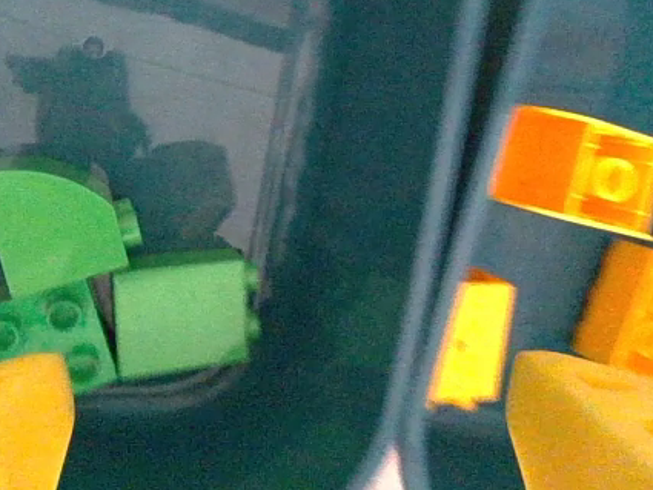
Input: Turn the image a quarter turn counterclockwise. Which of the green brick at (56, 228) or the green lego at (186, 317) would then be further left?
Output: the green brick
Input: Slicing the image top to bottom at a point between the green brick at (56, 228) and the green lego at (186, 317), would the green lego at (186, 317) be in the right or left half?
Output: right
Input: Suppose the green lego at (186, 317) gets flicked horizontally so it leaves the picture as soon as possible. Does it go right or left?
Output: left
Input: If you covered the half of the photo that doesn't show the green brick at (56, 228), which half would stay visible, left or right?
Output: left
